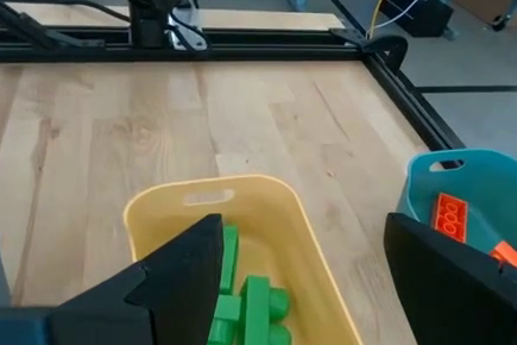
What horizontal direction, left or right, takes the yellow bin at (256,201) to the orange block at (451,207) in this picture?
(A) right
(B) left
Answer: A
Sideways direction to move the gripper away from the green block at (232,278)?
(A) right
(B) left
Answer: A
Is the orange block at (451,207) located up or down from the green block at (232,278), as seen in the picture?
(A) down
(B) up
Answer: B
